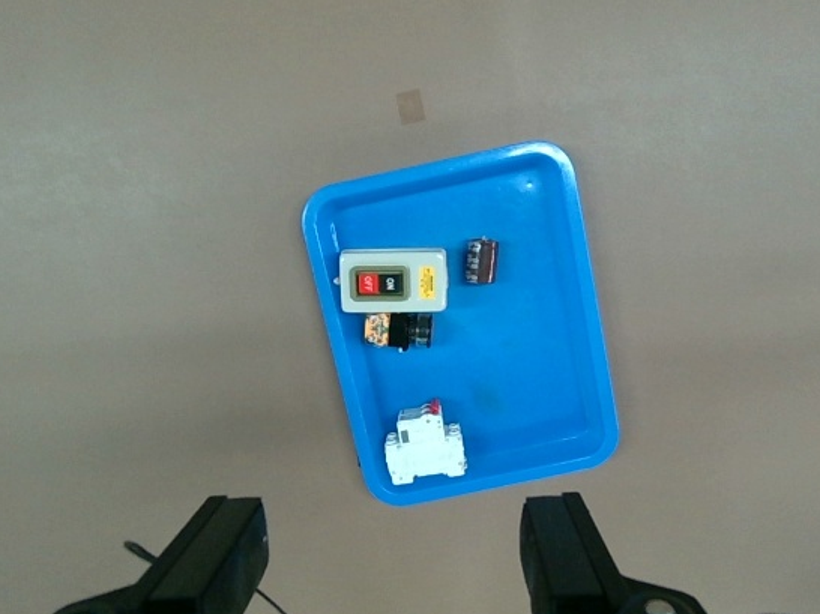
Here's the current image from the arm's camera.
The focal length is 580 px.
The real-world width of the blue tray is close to 26 centimetres.
